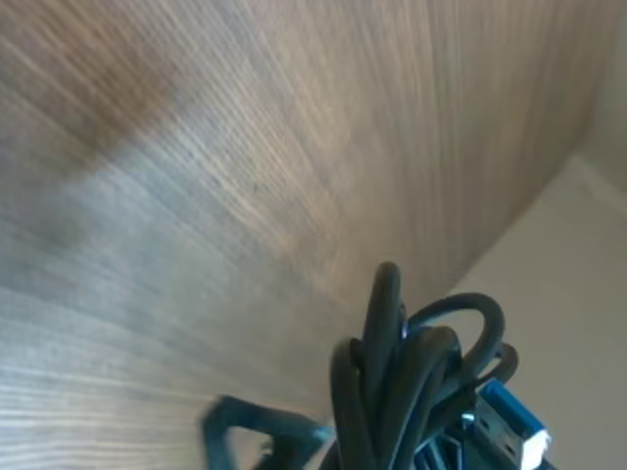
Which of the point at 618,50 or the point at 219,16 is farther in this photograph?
the point at 618,50

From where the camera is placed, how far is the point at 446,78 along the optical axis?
42.7cm

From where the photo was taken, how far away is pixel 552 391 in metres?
0.854

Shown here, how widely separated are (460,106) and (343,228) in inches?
4.92

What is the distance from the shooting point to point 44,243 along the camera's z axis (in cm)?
25.7

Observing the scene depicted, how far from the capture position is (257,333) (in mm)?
481

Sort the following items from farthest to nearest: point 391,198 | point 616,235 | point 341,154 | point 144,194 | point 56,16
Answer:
point 616,235 → point 391,198 → point 341,154 → point 144,194 → point 56,16

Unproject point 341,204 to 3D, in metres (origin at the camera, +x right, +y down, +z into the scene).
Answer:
(0.019, -0.020, 0.436)

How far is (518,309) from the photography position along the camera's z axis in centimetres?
89.5

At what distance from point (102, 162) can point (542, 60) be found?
1.344 feet

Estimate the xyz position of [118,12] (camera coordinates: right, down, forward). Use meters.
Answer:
(-0.062, -0.070, 0.213)

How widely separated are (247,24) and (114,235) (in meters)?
0.105

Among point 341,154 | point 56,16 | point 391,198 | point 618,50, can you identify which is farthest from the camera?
point 618,50

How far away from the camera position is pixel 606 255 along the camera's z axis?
2.897 feet

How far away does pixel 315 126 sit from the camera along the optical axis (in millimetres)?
348

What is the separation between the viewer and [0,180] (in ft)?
0.730

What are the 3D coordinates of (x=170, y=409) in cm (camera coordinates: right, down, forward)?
(-10.1, 12.4, 45.6)

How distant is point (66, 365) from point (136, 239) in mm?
79

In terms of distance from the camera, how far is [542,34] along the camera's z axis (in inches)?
19.58

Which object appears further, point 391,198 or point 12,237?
point 391,198

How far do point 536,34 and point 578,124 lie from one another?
1.103 feet

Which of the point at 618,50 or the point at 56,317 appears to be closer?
the point at 56,317

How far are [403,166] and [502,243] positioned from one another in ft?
1.643
